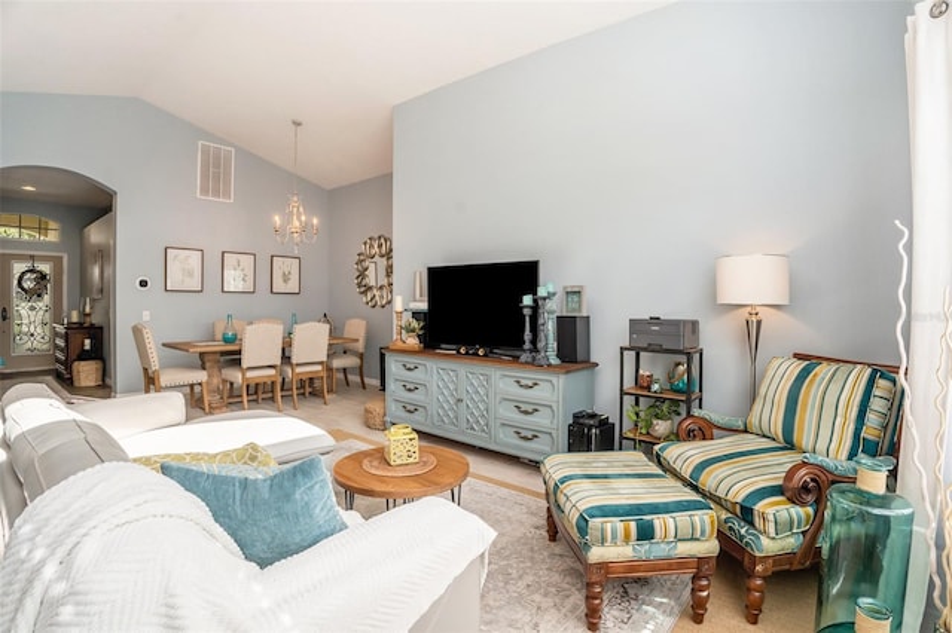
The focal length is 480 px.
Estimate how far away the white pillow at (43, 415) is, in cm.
147.4
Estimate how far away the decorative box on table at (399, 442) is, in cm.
228.9
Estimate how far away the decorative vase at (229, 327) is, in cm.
551.2
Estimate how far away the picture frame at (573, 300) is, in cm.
366.6
